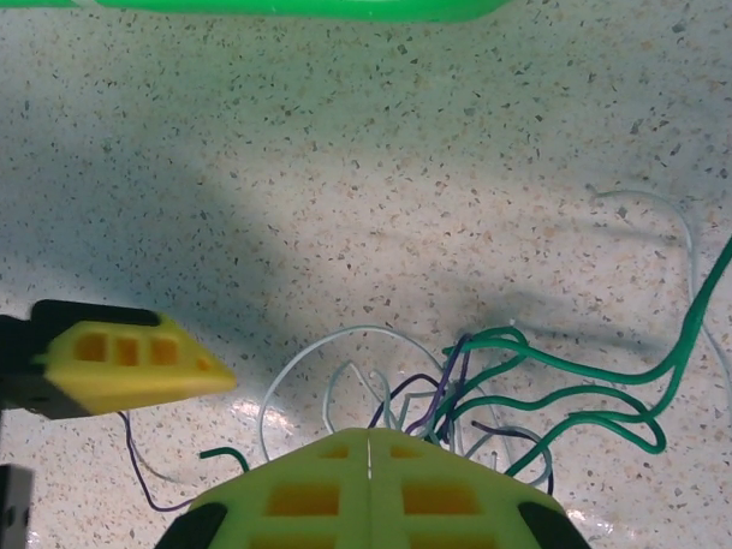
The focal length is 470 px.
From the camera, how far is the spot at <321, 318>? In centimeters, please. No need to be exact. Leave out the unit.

22

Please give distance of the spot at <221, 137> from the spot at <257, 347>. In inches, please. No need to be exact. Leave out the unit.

4

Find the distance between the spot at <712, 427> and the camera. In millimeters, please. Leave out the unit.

176

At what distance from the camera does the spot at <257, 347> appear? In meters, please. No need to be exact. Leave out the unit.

0.23

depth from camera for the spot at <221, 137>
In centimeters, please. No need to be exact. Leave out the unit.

23

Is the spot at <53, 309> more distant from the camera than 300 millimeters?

No.

